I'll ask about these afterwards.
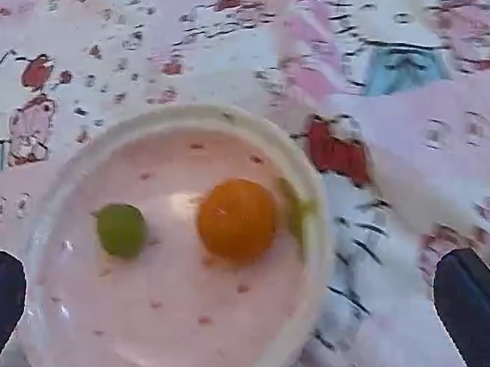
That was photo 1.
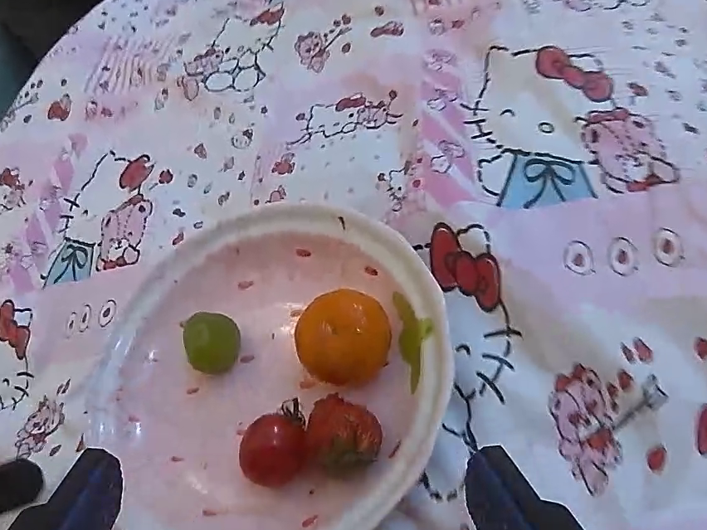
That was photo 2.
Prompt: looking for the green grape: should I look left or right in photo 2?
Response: left

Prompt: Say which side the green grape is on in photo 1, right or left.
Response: left

